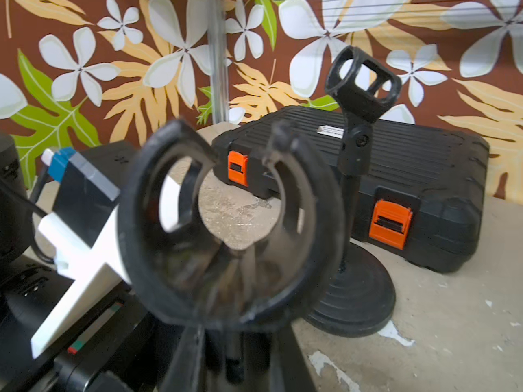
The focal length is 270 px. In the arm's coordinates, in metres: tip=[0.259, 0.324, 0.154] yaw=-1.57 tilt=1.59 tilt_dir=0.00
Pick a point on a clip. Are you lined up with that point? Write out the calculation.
Clip: at (223, 307)
Where the gripper would land, going straight down: (232, 324)
Gap right in the picture ≈ -0.001 m
Gap up in the picture ≈ -0.022 m (measured in the arm's xy plane; from this camera angle, the point appears above the landing spot)
Picture right, in the arm's axes = (cos(yaw), sin(yaw)) = (cos(-1.57), sin(-1.57)) = (0.001, -1.000)
Picture up, in the arm's axes = (-sin(yaw), cos(yaw)) = (1.000, 0.001)
Move = gap right × picture right + gap up × picture up = -0.001 × (0.001, -1.000) + (-0.022) × (1.000, 0.001) = (-0.022, 0.001) m
Goal = tip + move = (0.259, 0.324) + (-0.022, 0.001) = (0.237, 0.325) m
Distance to move = √((-0.022)² + 0.001²) = 0.022 m
Lined up (within 0.02 m)? 0.022 ≥ 0.02, so no
